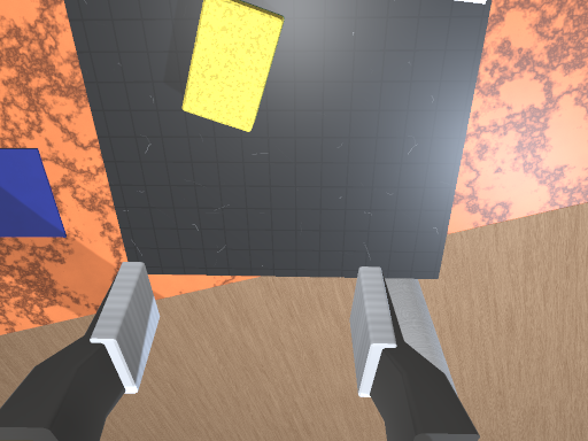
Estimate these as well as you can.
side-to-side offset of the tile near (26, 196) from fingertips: 10.7 in left, roughly.
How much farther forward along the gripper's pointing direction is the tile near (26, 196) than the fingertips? About 10.9 in, forward only.
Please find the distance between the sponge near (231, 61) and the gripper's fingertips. The fingertips are 10.4 in from the sponge near (231, 61).
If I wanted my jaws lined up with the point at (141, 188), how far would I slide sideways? It comes to 5.8 in left.
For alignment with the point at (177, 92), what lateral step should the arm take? 3.8 in left, approximately.
